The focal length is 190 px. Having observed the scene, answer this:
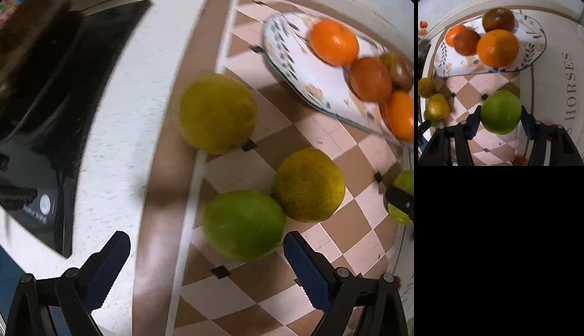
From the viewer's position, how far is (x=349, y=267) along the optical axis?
140 mm

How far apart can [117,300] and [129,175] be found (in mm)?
147

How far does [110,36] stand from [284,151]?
0.937ft

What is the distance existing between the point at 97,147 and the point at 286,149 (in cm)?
19.6

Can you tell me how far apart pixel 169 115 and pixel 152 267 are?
0.494 feet

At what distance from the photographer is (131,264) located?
16.1 centimetres

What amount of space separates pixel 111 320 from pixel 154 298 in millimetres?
85

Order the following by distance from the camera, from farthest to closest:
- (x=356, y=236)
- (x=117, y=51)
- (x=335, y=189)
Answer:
(x=117, y=51)
(x=356, y=236)
(x=335, y=189)

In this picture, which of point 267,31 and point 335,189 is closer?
point 335,189

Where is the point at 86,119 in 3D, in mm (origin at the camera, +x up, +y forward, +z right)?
(59, 184, -141)

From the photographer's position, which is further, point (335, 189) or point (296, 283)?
point (296, 283)

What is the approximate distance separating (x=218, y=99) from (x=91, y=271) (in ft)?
0.384

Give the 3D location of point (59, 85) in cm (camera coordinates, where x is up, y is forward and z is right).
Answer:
(12.7, 19.4, -21.7)

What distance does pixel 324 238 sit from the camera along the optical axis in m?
0.149

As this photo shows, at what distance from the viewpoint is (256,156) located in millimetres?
166

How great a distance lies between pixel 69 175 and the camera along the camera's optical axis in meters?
0.177

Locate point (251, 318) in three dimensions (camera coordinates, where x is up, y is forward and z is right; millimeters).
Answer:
(-154, 142, 47)

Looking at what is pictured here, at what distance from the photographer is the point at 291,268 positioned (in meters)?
0.148

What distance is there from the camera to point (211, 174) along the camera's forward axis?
0.548 feet

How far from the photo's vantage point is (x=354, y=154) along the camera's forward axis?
15.7cm

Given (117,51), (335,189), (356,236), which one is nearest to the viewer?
(335,189)

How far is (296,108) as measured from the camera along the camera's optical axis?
16.9 centimetres

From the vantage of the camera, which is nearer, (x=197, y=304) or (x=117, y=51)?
(x=197, y=304)
